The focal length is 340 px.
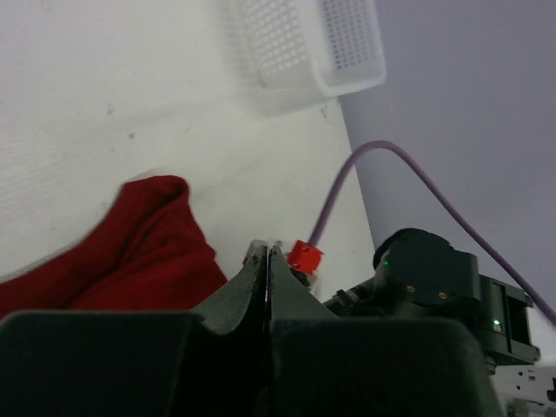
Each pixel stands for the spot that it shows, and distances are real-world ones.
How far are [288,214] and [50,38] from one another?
352 millimetres

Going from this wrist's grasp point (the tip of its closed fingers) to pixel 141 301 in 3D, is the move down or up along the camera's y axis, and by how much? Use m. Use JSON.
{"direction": "down", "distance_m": 0.052}

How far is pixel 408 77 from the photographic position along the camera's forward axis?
70.0 centimetres

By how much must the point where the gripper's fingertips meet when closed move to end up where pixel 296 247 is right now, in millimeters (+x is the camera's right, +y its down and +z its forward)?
(18, 2, 98)

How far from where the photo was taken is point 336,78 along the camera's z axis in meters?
0.667

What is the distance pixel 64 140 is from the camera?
26.0 centimetres

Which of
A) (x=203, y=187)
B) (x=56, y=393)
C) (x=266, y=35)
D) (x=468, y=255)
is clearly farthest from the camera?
(x=266, y=35)

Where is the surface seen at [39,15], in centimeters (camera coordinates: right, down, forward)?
(-18.5, -14.8, 25.4)

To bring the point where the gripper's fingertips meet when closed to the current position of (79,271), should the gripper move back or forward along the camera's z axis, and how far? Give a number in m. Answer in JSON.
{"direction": "forward", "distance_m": 0.108}

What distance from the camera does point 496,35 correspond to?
0.608m

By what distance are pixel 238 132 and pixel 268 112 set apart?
0.087m

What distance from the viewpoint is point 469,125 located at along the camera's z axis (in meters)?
0.684

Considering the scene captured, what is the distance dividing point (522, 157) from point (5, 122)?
79.6 cm

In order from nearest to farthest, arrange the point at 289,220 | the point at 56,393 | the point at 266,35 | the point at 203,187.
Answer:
the point at 56,393
the point at 203,187
the point at 266,35
the point at 289,220

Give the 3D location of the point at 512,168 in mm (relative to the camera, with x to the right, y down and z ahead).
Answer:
(465, -88, 680)

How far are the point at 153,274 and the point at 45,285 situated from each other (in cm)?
8.1

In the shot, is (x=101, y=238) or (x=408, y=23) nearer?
(x=101, y=238)

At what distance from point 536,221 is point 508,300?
1.714 feet

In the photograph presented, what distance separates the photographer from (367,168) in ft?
2.669

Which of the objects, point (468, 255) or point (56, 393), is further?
point (468, 255)

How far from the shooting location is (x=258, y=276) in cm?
10.8

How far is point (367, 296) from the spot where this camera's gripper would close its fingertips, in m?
0.177

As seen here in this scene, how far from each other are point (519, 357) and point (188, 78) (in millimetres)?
414

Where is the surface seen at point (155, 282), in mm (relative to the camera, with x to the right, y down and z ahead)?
(-113, 63, 298)

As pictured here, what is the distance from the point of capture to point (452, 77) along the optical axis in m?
0.665

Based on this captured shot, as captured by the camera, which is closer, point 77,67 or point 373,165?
point 77,67

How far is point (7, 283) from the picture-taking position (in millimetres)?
218
